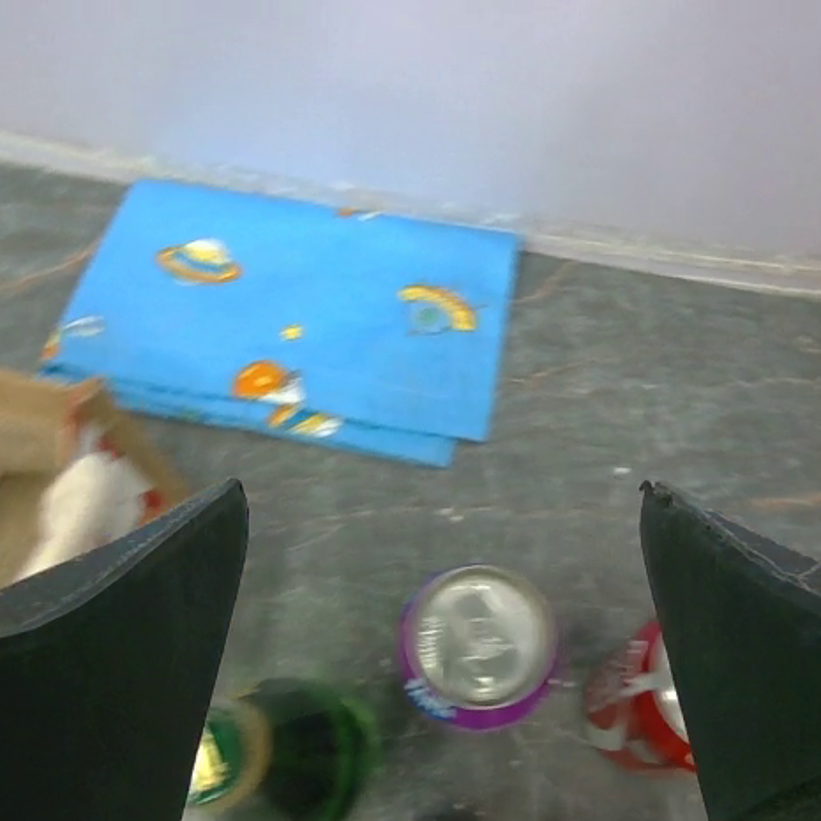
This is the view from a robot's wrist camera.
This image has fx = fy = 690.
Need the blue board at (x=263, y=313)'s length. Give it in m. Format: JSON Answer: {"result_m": 0.282}
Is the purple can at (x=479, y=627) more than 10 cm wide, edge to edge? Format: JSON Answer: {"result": false}
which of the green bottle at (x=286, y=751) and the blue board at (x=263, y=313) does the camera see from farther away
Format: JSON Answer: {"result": "blue board"}
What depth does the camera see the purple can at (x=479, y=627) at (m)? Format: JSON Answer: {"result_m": 0.264}
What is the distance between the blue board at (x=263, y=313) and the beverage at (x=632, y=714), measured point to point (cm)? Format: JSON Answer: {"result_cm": 32.8}
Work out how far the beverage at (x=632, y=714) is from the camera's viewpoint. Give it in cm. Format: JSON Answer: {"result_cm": 26.8}
